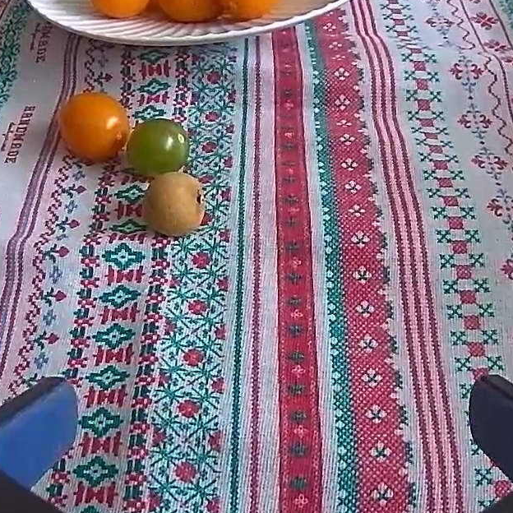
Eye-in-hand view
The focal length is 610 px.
If the image were spun half a turn in its own plane, would the tan round fruit at (175, 198) lie to the right or left of the orange tomato at (93, 120)?
a: right b: left

b

Which half, bottom or top, does the orange tomato at (93, 120) occupy after the frame is given a three-quarter turn anticlockwise?
a: top b: bottom

a

